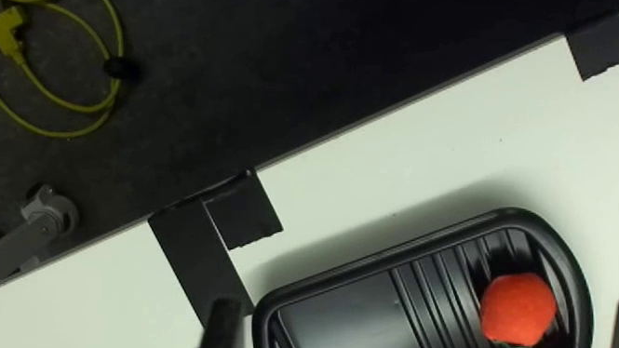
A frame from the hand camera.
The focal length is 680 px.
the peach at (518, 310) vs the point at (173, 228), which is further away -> Probably the point at (173, 228).
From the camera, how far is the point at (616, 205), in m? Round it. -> Roughly 0.51 metres.
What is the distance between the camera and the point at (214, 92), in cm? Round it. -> 138 centimetres or so.
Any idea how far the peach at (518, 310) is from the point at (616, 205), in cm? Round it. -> My estimate is 11 centimetres.
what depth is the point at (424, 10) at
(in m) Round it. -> It's about 1.30 metres away.
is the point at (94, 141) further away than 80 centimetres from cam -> Yes.
